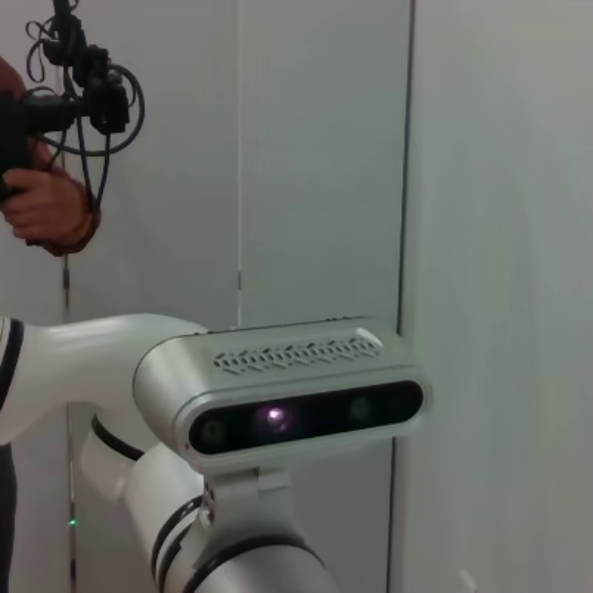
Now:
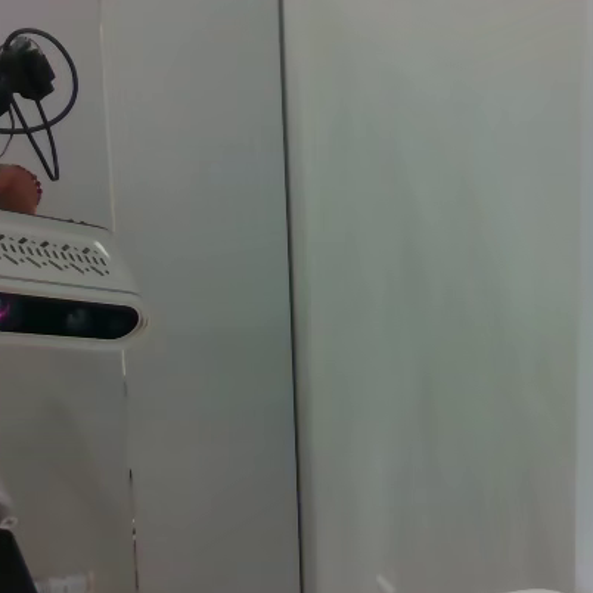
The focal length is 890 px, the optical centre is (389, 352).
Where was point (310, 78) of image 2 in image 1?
[437, 81]
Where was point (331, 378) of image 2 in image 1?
[432, 372]
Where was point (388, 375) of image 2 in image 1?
[488, 379]
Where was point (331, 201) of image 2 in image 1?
[447, 203]
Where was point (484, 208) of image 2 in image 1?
out of view
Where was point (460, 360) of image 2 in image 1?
[558, 377]
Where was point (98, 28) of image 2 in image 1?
[241, 23]
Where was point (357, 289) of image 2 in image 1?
[465, 292]
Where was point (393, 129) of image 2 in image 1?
[513, 143]
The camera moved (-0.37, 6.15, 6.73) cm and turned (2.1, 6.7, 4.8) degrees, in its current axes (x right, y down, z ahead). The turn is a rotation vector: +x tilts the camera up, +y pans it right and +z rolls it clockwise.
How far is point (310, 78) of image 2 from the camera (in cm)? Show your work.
In image 1: (437, 81)
Lens distortion: small
Without the rotation = (437, 81) rotated by (-2.1, -6.7, -4.8) degrees = (312, 117)
Disparity in y = 117 - 78 = 39 px
Pixels from centre = 117 - 352 = -235 px
Depth = (focal length * move down - pixels from centre * move ahead) / disparity = (890 * 6.15 - (-235) * 6.73) / 39 = (5473.5 - (-1581.55)) / 39 = 7055.05 / 39 = 180.9 cm
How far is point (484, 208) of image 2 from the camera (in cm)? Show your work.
In image 1: out of view, so can't triangulate
Depth by eye: about 122.1 cm
